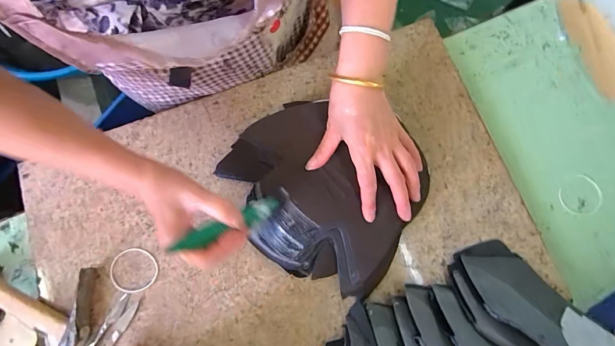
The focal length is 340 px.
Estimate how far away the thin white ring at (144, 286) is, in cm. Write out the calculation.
Endpoints: (108, 270), (159, 270)
Real span ≈ 6.3 cm
Apparent span = 159 - 108 = 51 px
Distance = focal length × real span / apparent span = 340 × 6.3 / 51 = 42.0 cm
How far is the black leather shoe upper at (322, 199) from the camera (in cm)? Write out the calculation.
Endpoints: (252, 123), (376, 286)
Real span ≈ 23.8 cm
Apparent span = √((376 - 252)² + (286 - 123)²) = 205 px
Distance = focal length × real span / apparent span = 340 × 23.8 / 205 = 39.5 cm
